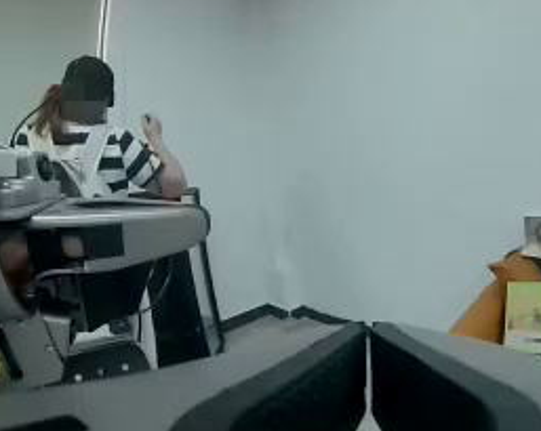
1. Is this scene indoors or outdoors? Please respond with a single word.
Indoors
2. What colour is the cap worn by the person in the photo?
Black
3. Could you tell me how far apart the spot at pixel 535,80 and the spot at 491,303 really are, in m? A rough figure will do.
about 0.90 m
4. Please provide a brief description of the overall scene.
A person stands at the left beside grey and black equipment, in front of a plain, pale wall. Dark gripper parts extend across the bottom of the view, and an orange-brown object is partly visible at the right edge.
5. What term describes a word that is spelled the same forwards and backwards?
A palindrome
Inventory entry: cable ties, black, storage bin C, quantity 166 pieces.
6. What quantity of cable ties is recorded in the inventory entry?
The recorded quantity is 166 pieces.
